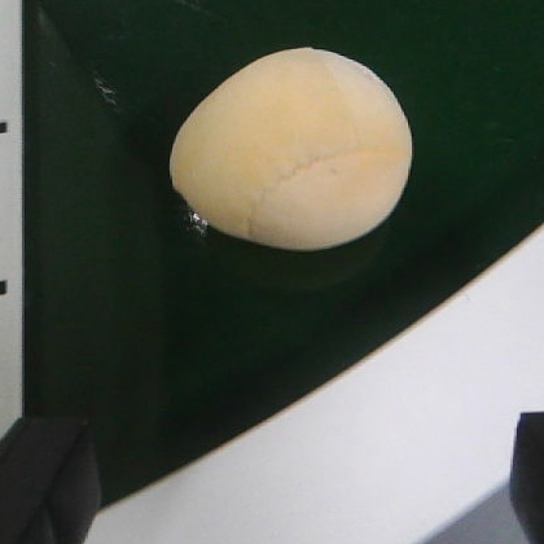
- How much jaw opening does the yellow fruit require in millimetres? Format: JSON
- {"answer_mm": 91}
